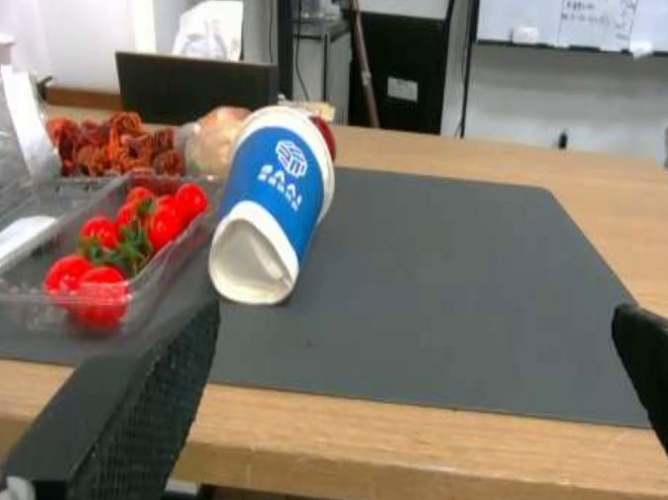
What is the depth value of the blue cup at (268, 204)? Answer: roughly 32.9 cm
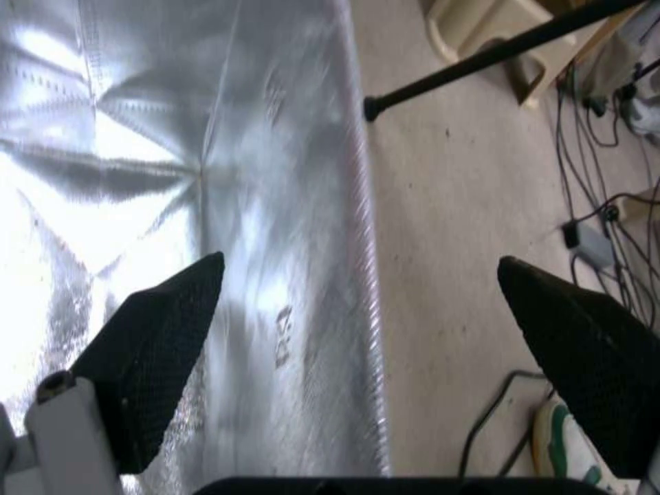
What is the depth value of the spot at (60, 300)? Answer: roughly 29.0 cm
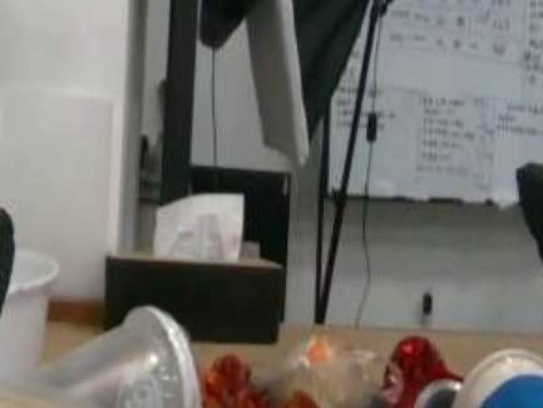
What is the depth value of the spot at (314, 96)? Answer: roughly 141.8 cm
